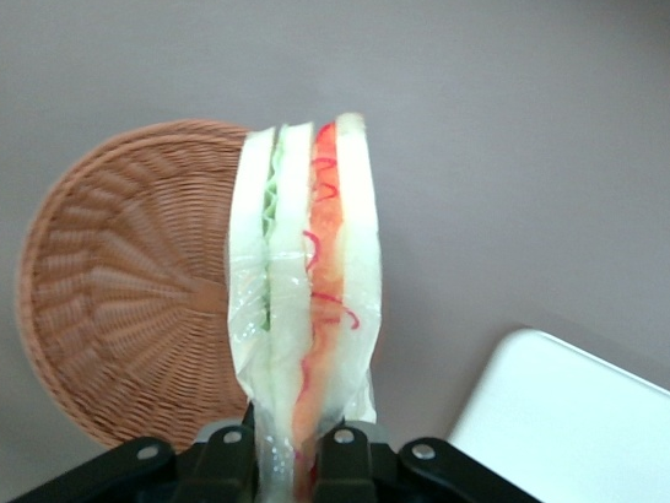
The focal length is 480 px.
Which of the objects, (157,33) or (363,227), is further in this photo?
(157,33)

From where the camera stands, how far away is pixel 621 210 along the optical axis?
43.0 centimetres

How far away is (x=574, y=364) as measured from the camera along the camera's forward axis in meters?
0.45

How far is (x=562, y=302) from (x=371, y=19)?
30.9 centimetres

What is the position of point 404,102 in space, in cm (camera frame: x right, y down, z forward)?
(6.1, -13.1, 41.7)

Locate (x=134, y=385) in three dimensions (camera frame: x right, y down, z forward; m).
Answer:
(-0.183, 0.122, 0.435)

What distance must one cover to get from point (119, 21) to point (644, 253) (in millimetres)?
513

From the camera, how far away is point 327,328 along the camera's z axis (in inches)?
5.14

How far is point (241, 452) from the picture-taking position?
4.39 inches

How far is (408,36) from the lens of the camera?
0.41 m

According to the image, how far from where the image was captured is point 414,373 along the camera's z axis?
0.45 m

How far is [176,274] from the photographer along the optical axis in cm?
41.9

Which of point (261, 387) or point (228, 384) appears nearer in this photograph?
point (261, 387)

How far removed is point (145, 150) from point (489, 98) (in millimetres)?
293

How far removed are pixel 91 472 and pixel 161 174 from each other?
33.5 cm

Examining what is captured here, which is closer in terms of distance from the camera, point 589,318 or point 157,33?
point 157,33

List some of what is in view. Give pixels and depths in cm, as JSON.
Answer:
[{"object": "basket", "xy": [128, 284], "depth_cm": 42.1}, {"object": "sandwich", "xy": [307, 315], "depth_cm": 13.1}]

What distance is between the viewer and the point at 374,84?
0.41 m
